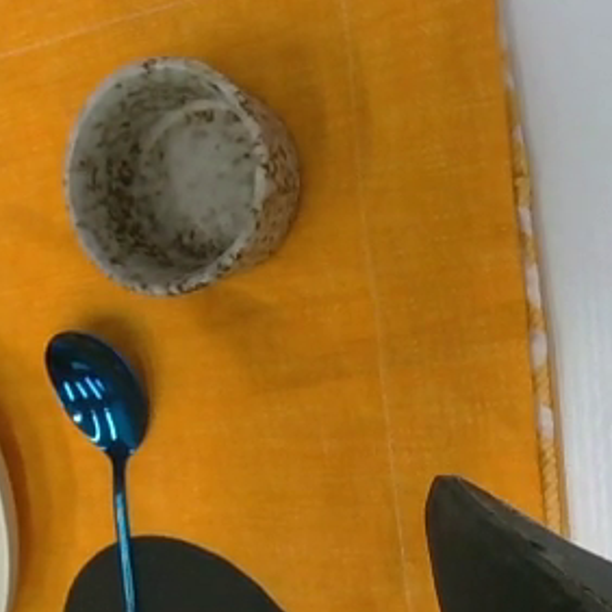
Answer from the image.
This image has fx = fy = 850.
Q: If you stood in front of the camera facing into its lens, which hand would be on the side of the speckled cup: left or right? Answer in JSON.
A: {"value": "right"}
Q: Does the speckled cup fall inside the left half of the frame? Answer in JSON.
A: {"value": "yes"}
